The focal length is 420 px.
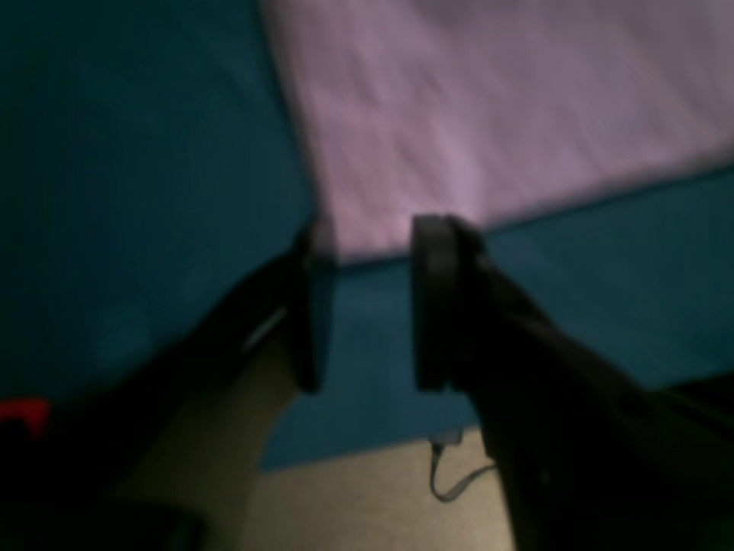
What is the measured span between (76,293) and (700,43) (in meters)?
0.24

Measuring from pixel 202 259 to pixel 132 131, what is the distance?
0.160ft

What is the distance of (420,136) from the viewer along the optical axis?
14.6 centimetres

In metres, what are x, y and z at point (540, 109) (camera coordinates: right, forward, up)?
(0.063, 0.147, 0.059)

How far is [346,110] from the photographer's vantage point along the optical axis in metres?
0.14

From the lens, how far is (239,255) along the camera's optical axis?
151 millimetres

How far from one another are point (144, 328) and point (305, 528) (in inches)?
39.66

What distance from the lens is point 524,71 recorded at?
0.477ft

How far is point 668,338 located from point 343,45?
16.4 centimetres

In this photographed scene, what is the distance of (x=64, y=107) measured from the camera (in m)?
0.14

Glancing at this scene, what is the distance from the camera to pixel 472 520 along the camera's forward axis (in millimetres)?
984

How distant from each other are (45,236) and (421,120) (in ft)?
0.45

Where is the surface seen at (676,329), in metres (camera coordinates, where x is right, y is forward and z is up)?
(0.121, 0.156, -0.021)

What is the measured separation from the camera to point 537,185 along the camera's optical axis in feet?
0.49

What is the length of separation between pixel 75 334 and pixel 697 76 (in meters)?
0.24

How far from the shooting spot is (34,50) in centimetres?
14.3

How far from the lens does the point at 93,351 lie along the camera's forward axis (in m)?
0.15

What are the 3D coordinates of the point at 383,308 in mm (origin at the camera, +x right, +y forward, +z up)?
(6, 153, -12)
